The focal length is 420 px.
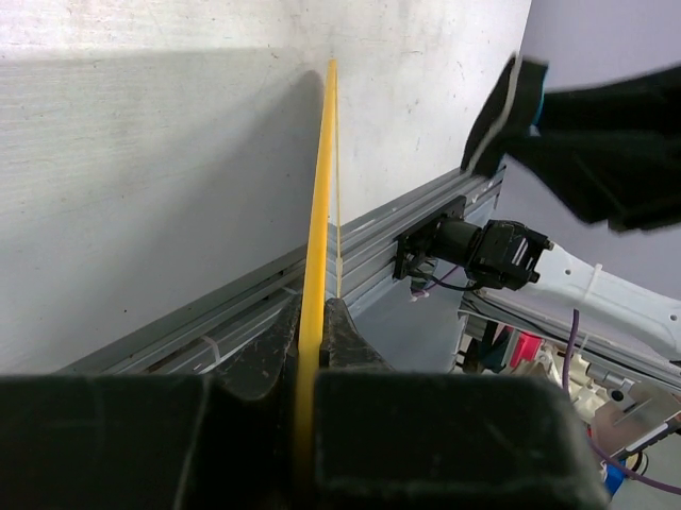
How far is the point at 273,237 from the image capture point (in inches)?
13.33

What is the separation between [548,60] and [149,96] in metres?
0.689

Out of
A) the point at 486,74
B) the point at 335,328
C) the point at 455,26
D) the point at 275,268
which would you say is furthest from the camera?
the point at 486,74

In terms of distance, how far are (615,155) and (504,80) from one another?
6.5cm

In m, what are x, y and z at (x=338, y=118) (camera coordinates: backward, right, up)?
(-0.352, 0.005, 0.119)

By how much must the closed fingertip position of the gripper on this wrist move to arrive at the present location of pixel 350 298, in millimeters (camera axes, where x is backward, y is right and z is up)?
(-339, 27, -29)

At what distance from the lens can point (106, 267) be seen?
0.233 metres

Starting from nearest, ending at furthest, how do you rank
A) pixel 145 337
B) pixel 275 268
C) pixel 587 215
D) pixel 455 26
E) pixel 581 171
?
pixel 581 171, pixel 587 215, pixel 145 337, pixel 275 268, pixel 455 26

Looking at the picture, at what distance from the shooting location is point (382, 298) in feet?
1.834

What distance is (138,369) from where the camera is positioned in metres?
0.280

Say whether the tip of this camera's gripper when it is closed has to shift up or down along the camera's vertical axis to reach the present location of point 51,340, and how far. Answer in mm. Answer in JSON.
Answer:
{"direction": "down", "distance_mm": 27}

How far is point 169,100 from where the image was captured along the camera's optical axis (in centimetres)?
22.8

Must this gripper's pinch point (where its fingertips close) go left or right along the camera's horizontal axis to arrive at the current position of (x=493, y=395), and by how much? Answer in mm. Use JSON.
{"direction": "right", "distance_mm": 18}

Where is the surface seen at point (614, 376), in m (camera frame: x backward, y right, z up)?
(-0.789, 0.538, -0.225)

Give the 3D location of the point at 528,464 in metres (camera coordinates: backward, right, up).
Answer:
(-0.030, 0.014, -0.015)

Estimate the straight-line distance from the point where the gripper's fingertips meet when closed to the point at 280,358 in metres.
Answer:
0.060

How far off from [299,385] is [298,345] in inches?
0.44

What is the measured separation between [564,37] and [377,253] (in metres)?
0.491

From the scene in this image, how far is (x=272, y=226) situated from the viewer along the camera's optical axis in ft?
1.093

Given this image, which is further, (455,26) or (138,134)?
(455,26)

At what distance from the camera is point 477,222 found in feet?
2.592

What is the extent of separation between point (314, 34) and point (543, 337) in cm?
76.8

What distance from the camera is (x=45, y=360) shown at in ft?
0.732

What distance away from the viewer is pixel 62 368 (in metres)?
0.232

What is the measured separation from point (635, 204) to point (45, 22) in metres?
0.293

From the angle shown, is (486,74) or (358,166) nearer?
(358,166)

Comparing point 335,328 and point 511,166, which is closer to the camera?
point 335,328
